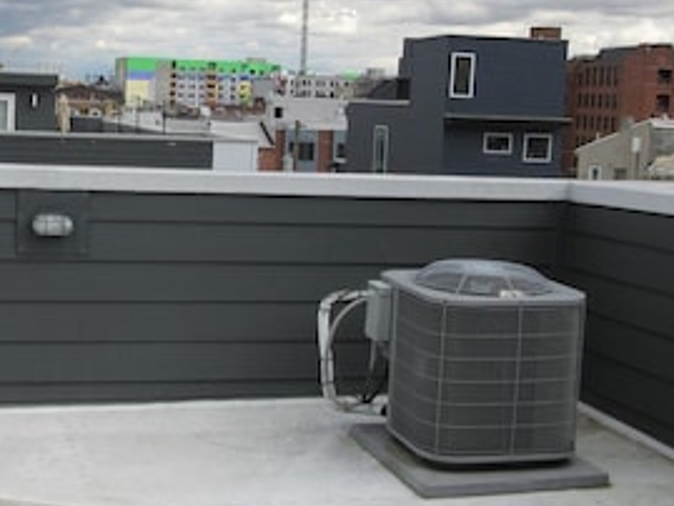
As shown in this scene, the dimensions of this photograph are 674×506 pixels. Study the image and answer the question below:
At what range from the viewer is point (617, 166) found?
45.4m

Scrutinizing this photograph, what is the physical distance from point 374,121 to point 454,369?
112ft

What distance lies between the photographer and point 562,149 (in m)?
37.7

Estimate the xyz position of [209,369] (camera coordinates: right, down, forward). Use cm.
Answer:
(-65, 59, 559)

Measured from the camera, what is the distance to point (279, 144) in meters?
48.0

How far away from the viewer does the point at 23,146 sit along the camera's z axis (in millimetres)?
13797

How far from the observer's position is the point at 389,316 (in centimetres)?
498

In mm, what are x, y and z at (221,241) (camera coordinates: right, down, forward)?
(-575, -56, 5467)

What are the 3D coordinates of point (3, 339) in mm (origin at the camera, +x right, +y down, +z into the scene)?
(-1618, 426, 5217)

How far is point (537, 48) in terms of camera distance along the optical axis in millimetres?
35525

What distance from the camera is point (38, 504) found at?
4109mm

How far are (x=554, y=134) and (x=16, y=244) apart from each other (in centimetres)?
3316

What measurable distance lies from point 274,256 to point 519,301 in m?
1.46

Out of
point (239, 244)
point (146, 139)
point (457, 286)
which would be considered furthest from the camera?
point (146, 139)

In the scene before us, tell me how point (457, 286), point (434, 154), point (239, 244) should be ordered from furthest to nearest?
point (434, 154)
point (239, 244)
point (457, 286)

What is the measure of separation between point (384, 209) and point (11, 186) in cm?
190

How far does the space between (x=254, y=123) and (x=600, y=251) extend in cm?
4095

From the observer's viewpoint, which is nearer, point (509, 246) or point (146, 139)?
point (509, 246)

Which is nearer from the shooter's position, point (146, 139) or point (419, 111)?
point (146, 139)

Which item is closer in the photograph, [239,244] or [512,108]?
[239,244]

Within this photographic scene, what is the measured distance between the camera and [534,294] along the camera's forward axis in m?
4.66

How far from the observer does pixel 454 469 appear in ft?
15.6

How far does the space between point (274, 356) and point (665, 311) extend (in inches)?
73.8
